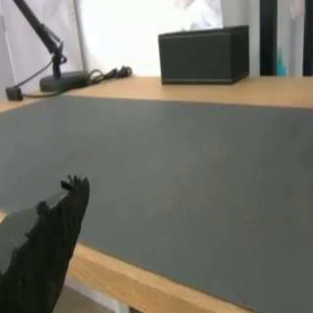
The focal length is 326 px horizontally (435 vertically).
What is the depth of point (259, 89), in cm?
72.8
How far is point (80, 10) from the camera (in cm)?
111.4
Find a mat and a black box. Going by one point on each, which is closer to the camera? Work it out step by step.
Mat: pixel (175, 176), depth ≈ 39.5 cm
Black box: pixel (204, 55), depth ≈ 78.1 cm
Comparison: 39.5 < 78.1
Answer: mat
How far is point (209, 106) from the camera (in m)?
0.628
